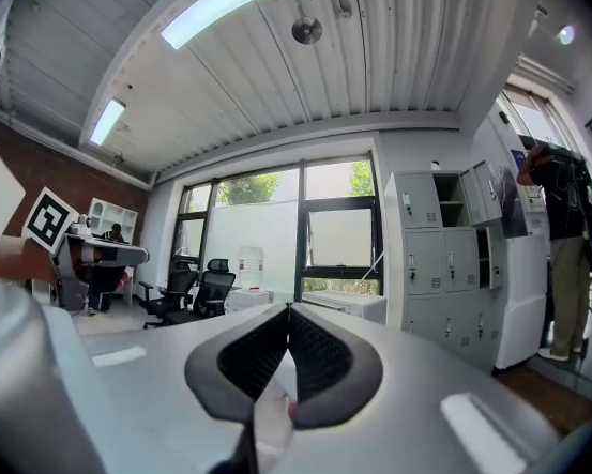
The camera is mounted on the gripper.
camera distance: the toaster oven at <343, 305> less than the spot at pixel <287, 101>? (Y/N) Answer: Y
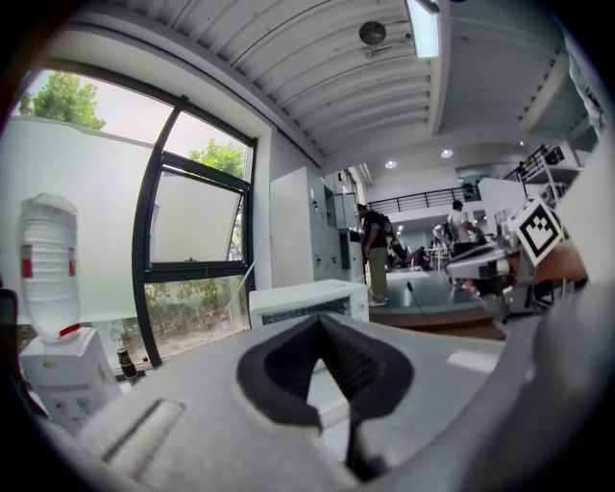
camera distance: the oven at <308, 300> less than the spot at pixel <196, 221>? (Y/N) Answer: Y
